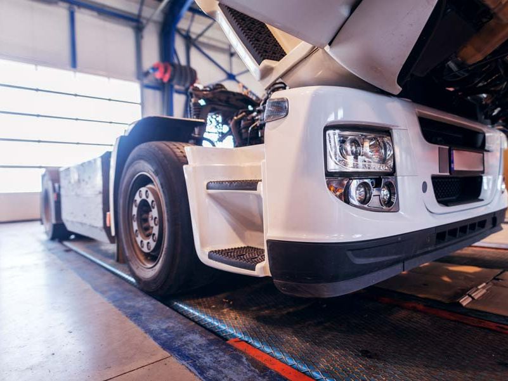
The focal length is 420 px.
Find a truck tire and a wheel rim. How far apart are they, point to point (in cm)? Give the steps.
Truck tire: pixel (158, 221), depth ≈ 272.8 cm
Wheel rim: pixel (145, 220), depth ≈ 299.8 cm
Gap in the image plane ≈ 15.6 cm
Depth gap = 299.8 - 272.8 = 27.0 cm
Total distance = √(gap in the image plane² + depth gap²) = √(15.6² + 27.0²) = 31.2 cm
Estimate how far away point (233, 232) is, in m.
2.505
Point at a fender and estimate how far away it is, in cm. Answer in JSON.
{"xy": [142, 137], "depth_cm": 325.0}
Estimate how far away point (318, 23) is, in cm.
176.7
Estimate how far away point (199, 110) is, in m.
3.651
